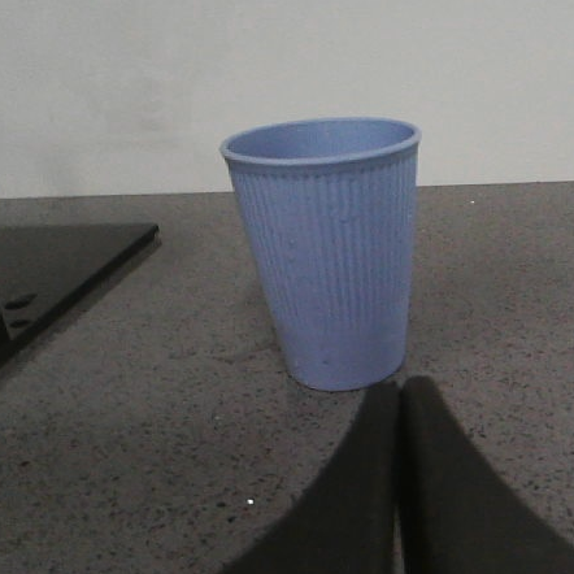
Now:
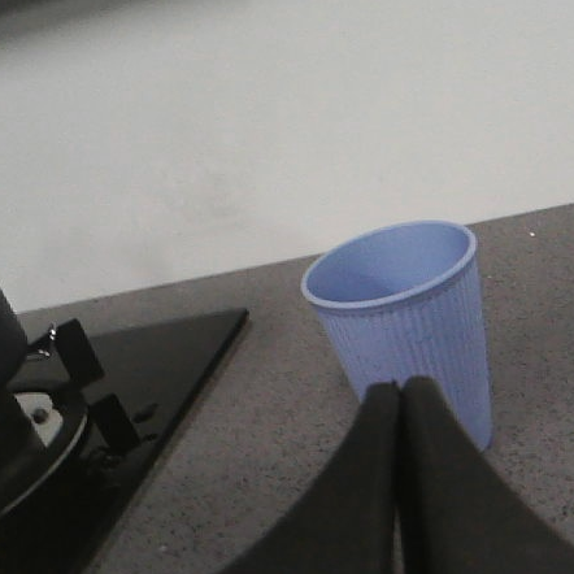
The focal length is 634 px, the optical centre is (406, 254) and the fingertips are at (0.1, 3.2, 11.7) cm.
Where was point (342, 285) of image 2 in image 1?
[265, 148]
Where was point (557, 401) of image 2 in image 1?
[477, 339]
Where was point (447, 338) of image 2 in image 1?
[373, 226]
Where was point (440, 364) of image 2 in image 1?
[361, 256]
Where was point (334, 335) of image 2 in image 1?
[247, 202]
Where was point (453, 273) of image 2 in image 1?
[390, 147]
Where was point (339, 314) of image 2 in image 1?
[257, 173]
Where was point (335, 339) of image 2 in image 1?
[248, 207]
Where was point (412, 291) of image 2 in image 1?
[344, 157]
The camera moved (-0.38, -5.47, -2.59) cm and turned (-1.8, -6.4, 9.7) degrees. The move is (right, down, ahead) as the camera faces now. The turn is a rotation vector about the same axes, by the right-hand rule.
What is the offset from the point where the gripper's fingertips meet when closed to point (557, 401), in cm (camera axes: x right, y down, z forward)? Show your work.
In image 1: (477, 339)
Lens distortion: small
With the camera's turn undone = (477, 339) rotated by (1.8, 6.4, -9.7) degrees = (561, 301)
Disparity in y = 301 - 401 = -100 px
Pixels from centre = 301 - 254 = 47 px
Depth = (focal length * move down - pixels from centre * move ahead) / disparity = (634 * (-5.47) - 47 * (-2.59)) / (-100) = (-3467.98 - (-121.73)) / (-100) = -3346.25 / (-100) = 33.5 cm
Right of the camera = (x - centre x) * depth / focal length = (557 - 406) * 33.5 / 634 = 8.0 cm
Down from the camera = (y - centre y) * depth / focal length = (401 - 254) * 33.5 / 634 = 7.8 cm
From the fingertips = (right, down, depth) - fingertips = (8.0, 7.8, 33.5) - (0.1, 3.2, 11.7) = (7.9, 4.6, 21.8) cm
Between the fingers? no
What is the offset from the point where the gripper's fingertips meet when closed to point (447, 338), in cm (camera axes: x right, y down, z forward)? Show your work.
In image 1: (373, 226)
Lens distortion: small
With the camera's turn undone = (373, 226) rotated by (1.8, 6.4, -9.7) degrees = (438, 206)
Disparity in y = 206 - 338 = -132 px
Pixels from centre = 206 - 254 = -48 px
Depth = (focal length * move down - pixels from centre * move ahead) / disparity = (634 * (-5.47) - (-48) * (-2.59)) / (-132) = (-3467.98 - 124.32) / (-132) = -3592.3 / (-132) = 27.2 cm
Right of the camera = (x - centre x) * depth / focal length = (447 - 406) * 27.2 / 634 = 1.8 cm
Down from the camera = (y - centre y) * depth / focal length = (338 - 254) * 27.2 / 634 = 3.6 cm
From the fingertips = (right, down, depth) - fingertips = (1.8, 3.6, 27.2) - (0.1, 3.2, 11.7) = (1.7, 0.4, 15.5) cm
Between the fingers? no
